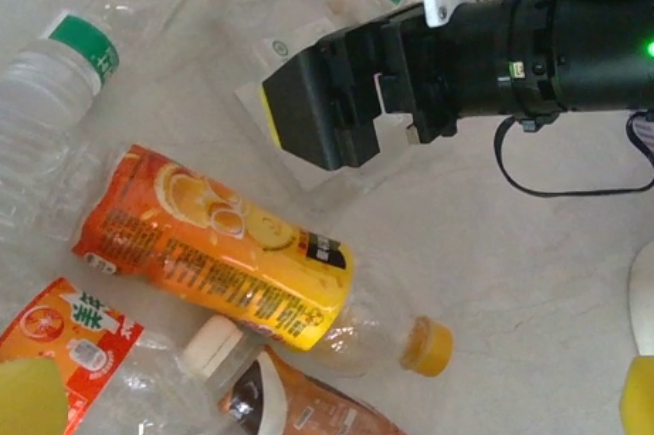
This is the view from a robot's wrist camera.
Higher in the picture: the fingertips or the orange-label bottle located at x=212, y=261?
The orange-label bottle located at x=212, y=261
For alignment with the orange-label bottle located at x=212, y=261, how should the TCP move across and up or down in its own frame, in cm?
Left: 5.7 cm, down: 7.2 cm
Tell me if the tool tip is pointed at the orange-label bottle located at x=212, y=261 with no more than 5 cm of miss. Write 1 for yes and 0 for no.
0
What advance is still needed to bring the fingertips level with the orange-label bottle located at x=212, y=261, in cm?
About 14.2 cm
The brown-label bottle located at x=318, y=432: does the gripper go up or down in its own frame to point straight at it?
Down
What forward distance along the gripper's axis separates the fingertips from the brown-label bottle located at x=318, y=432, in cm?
About 10.6 cm
